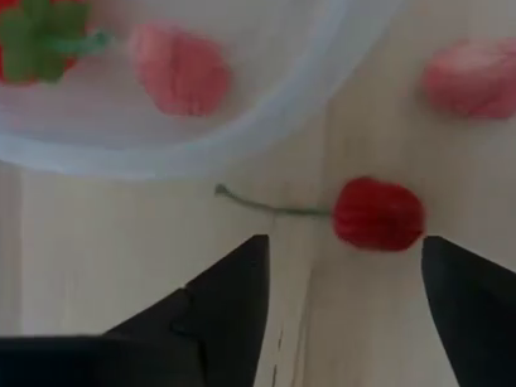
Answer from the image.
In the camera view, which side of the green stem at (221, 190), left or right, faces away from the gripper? Left.
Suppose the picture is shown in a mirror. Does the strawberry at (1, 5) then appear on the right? Yes.
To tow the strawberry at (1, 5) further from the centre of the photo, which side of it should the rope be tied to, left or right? Left.
